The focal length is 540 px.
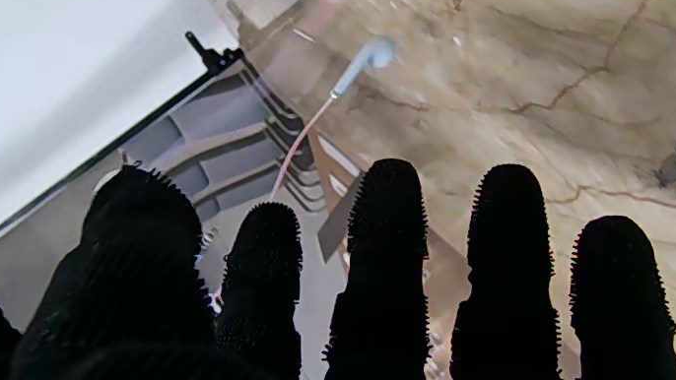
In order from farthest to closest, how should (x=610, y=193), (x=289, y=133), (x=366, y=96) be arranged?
(x=289, y=133), (x=366, y=96), (x=610, y=193)

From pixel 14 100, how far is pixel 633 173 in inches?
65.29

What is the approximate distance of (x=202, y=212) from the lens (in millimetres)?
904

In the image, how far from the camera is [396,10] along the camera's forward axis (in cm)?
28.7

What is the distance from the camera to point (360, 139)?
0.622 m

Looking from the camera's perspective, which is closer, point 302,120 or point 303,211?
point 303,211

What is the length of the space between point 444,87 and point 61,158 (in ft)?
5.282

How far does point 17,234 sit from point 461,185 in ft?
2.755

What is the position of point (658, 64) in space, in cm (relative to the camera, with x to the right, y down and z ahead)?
(9.8, -3.8, 15.7)

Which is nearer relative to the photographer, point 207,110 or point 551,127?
point 551,127

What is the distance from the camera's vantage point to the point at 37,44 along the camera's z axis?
1.453 m

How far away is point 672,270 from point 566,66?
113mm

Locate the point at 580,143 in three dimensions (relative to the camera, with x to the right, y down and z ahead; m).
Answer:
(0.105, -0.020, 0.226)

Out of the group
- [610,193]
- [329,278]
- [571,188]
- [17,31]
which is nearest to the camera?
[610,193]

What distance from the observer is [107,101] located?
5.287 ft

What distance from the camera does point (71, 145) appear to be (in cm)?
163.9

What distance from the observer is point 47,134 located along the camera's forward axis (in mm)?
1598

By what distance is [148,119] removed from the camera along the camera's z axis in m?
0.965

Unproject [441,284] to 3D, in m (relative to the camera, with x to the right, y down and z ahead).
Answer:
(0.119, 0.106, 0.614)

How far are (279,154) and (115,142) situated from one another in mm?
293

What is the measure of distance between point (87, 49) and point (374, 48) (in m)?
1.395

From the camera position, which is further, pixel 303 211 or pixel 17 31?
pixel 17 31

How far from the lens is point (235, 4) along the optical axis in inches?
25.83
